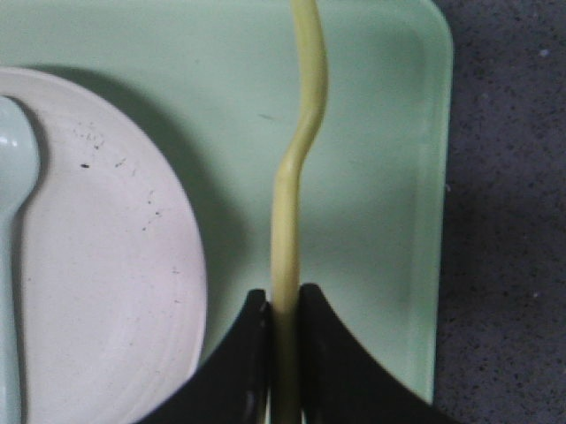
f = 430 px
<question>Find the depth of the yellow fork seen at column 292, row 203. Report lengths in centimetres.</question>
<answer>10.8 centimetres</answer>
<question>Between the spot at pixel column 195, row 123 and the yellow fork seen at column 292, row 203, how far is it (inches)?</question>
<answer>4.6 inches</answer>
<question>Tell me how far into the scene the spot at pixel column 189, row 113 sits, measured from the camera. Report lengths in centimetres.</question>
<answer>20.9 centimetres</answer>
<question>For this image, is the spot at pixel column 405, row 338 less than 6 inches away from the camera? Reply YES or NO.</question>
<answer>NO</answer>
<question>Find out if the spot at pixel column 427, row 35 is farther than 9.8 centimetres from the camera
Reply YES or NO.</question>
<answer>YES</answer>
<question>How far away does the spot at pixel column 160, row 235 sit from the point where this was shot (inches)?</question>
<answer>7.9 inches</answer>
